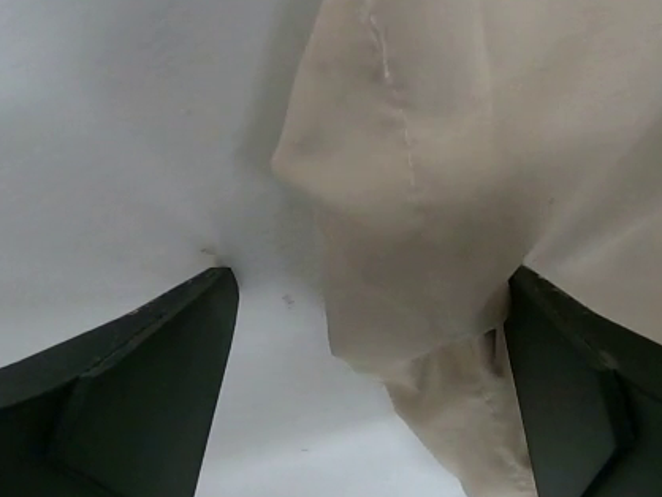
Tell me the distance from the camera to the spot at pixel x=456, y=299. approx. 14.6 cm
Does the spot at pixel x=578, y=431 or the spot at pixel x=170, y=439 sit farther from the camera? the spot at pixel x=170, y=439
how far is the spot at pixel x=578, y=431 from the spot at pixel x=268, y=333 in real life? approx. 9.4 cm
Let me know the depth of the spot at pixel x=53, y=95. approx. 12.6 cm
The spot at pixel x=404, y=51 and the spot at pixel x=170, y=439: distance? approx. 8.4 cm
